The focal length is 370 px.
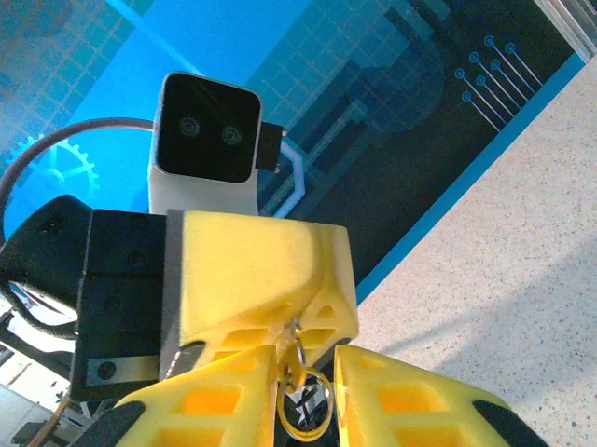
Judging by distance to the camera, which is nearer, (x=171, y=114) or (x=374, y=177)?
(x=171, y=114)

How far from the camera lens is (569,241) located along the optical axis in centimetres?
40.0

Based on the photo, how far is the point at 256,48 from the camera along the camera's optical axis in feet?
2.030

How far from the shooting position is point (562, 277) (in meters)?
0.379

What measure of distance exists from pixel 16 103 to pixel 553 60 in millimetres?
948

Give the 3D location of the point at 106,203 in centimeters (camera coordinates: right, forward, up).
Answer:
(-35.1, 66.0, 4.3)

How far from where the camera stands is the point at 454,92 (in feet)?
2.190

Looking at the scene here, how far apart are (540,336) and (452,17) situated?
0.553 m

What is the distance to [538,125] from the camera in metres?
0.588

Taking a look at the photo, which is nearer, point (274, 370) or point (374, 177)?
point (274, 370)

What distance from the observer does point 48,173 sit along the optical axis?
0.636m

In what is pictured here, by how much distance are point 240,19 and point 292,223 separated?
63.3 centimetres

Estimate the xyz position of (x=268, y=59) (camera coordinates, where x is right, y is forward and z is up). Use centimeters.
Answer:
(-5.5, 62.5, 29.0)

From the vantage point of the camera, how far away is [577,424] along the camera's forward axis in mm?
285

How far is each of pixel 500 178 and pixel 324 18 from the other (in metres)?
0.395

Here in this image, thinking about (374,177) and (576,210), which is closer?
(576,210)

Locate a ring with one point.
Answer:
[303,410]

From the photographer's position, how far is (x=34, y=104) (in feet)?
1.979
